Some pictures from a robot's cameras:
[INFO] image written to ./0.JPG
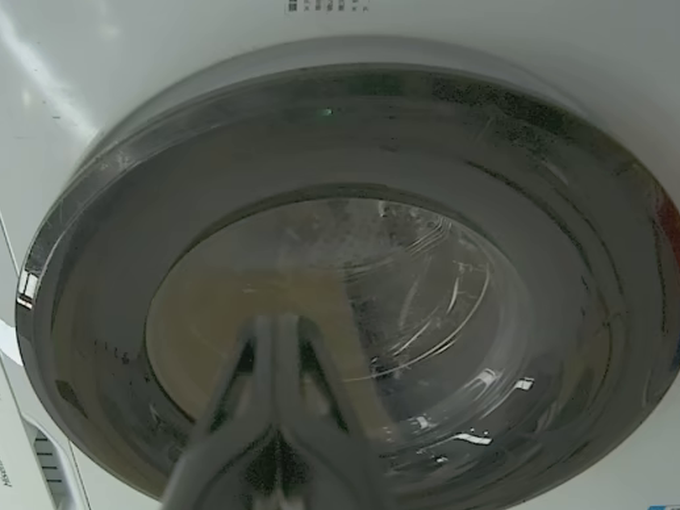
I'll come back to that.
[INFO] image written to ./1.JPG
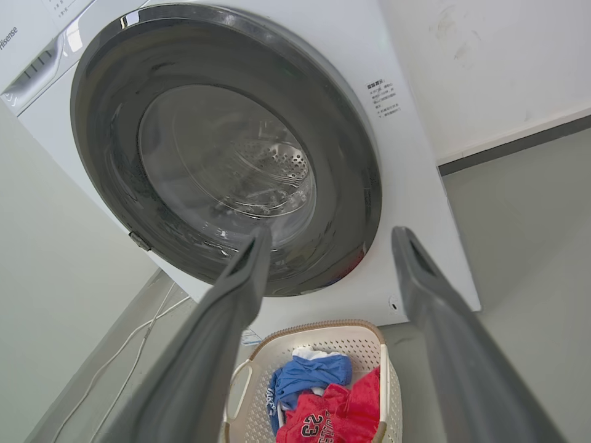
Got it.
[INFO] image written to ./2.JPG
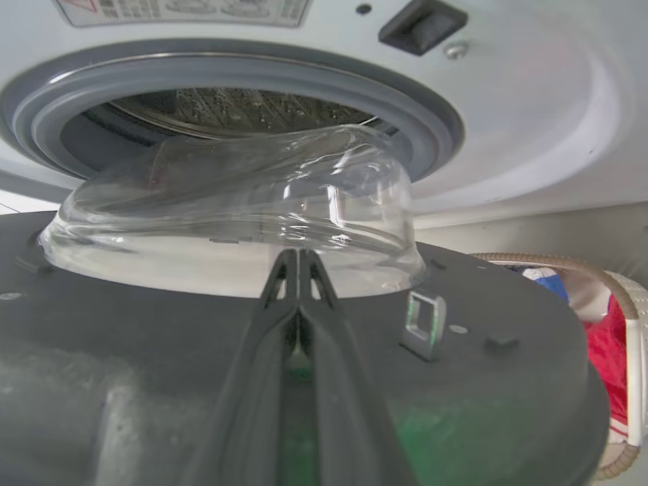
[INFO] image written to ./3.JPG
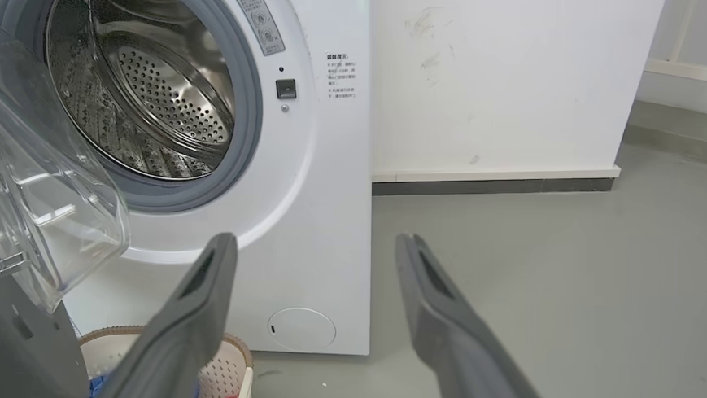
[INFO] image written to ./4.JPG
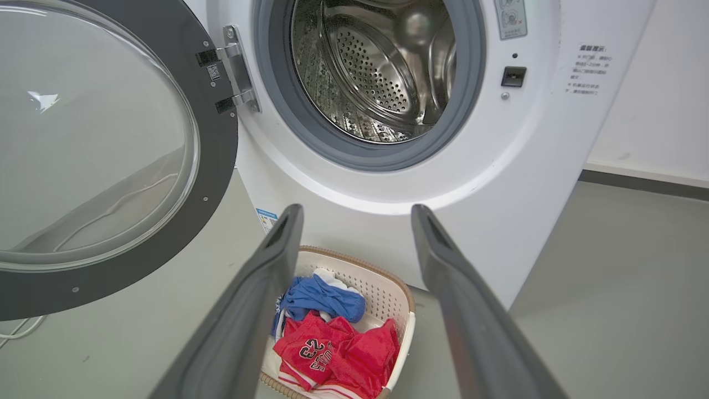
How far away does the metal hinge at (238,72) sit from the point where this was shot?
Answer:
About 45.4 centimetres.
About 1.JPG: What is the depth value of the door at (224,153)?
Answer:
About 51.9 centimetres.
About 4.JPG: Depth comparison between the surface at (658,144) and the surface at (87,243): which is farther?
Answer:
The surface at (658,144).
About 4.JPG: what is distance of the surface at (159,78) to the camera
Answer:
About 37.5 centimetres.
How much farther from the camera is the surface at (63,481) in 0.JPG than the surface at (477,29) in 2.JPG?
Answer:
50.4 centimetres.
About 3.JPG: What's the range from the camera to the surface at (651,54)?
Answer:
About 144.1 centimetres.
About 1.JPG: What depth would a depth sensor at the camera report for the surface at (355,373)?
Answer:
About 60.4 centimetres.
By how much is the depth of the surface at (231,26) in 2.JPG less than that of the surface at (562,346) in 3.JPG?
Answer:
61.5 centimetres.
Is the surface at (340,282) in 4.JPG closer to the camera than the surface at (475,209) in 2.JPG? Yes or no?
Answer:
No.
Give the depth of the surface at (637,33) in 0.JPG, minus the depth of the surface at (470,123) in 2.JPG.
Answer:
18.9 centimetres.
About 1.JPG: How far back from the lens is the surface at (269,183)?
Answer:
About 53.9 centimetres.
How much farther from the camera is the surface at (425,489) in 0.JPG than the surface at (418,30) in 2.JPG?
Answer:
47.7 centimetres.
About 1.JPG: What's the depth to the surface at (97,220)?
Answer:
About 132.2 centimetres.
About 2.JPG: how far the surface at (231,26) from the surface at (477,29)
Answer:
About 9.2 centimetres.
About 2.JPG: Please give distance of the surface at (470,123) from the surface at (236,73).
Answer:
About 14.7 centimetres.
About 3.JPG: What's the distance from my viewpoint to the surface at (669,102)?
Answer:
About 154.6 centimetres.
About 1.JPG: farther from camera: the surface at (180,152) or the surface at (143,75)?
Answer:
The surface at (180,152).
